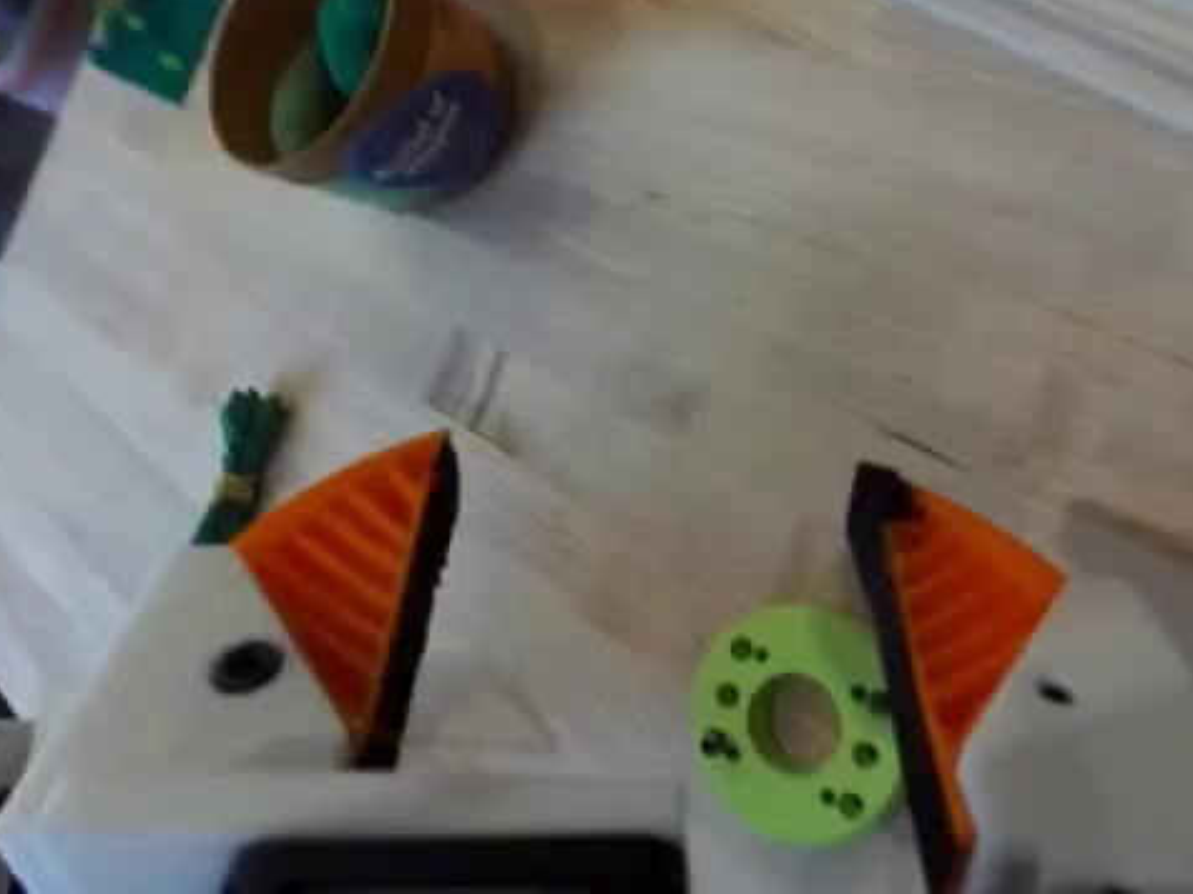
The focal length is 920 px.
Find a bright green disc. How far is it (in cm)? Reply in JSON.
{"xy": [812, 807], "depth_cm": 33.6}
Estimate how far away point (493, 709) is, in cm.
43.9
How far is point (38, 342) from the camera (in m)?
0.743
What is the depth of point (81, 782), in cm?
11.7
